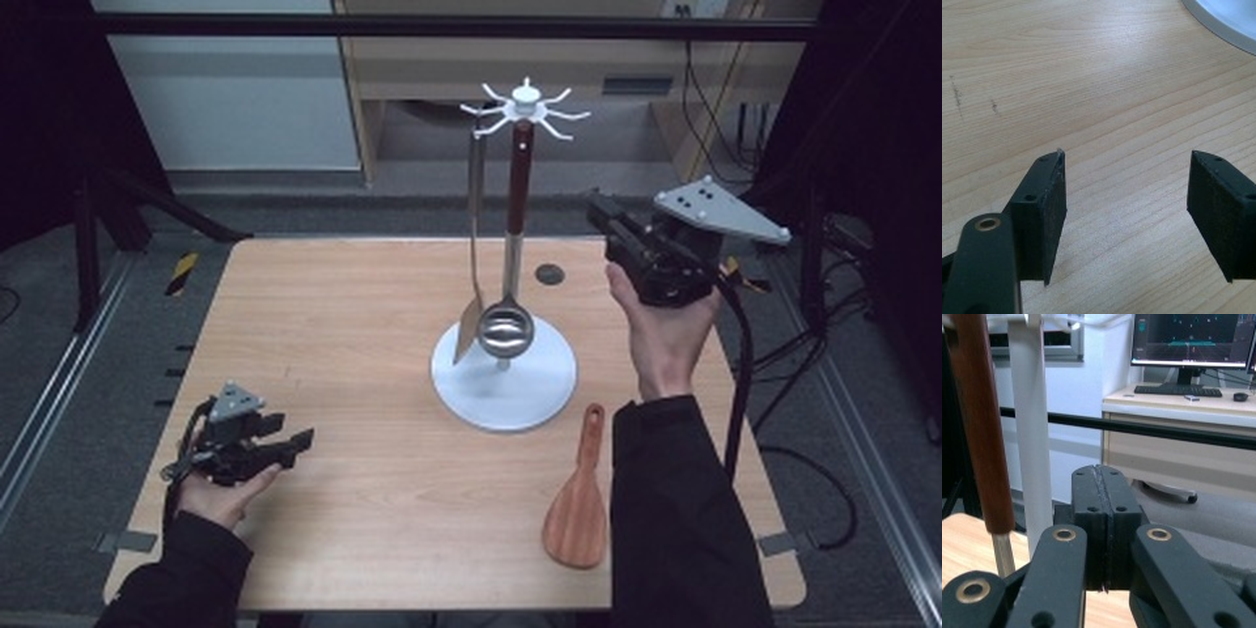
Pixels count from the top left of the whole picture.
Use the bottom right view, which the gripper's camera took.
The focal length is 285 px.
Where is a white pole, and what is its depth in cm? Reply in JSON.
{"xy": [1031, 432], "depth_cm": 16.8}
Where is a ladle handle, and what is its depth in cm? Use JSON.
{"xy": [980, 425], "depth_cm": 13.6}
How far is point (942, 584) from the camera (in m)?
0.52
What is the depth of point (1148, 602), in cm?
7.1
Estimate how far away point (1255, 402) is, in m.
1.28
